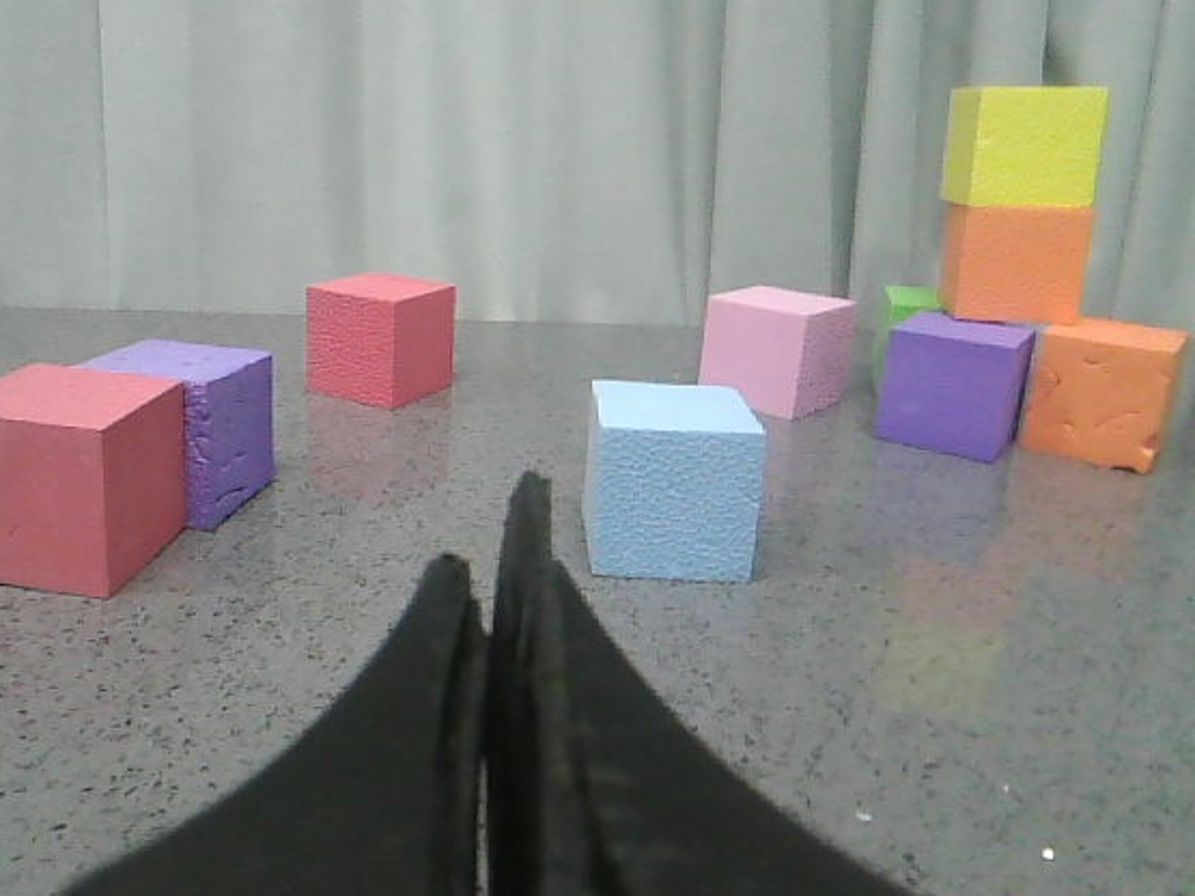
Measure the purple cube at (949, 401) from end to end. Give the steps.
Real span ~ 6.7 cm
Endpoints: (942, 450), (963, 322)
Apparent span = sqrt((963 - 942)**2 + (450 - 322)**2) = 130 px
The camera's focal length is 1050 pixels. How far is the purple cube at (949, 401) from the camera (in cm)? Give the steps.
Distance = focal length * real span / apparent span = 1050 * 6.7 / 130 = 54.1 cm
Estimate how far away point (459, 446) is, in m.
0.527
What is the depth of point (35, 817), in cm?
25.8
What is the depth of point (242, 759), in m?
0.283
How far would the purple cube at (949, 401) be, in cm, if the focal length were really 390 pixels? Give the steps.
Distance = focal length * real span / apparent span = 390 * 6.7 / 130 = 20.1 cm
